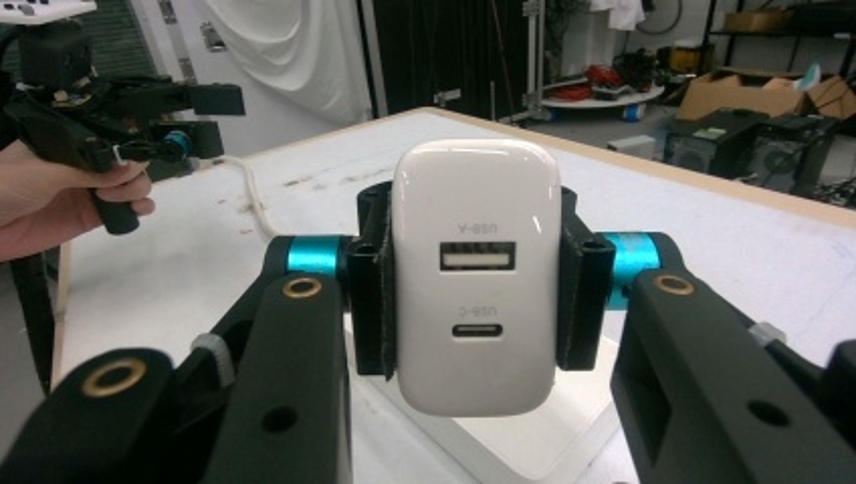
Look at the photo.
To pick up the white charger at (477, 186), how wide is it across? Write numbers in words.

three centimetres

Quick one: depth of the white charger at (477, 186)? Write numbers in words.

nine centimetres

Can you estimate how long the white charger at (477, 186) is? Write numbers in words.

six centimetres

